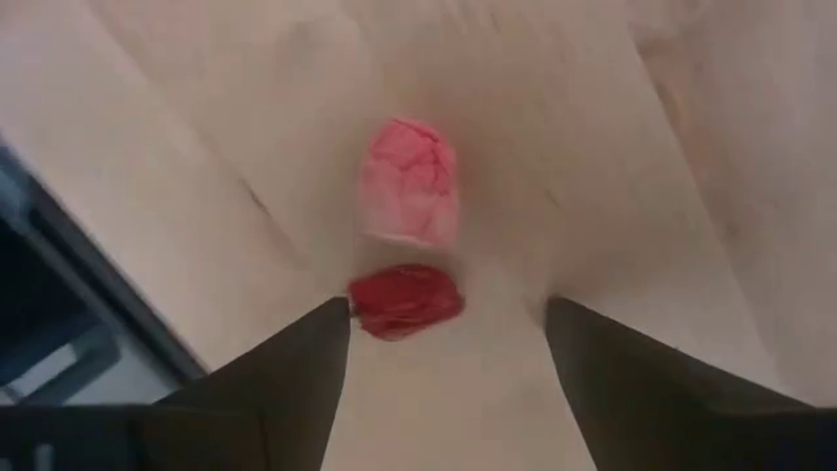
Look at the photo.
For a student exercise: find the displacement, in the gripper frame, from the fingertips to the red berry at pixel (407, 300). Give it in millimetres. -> 12 millimetres to the left, 2 millimetres up and 1 millimetre forward, relative to the hand.
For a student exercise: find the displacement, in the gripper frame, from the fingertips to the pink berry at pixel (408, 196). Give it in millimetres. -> 12 millimetres to the left, 31 millimetres up and 5 millimetres back, relative to the hand.
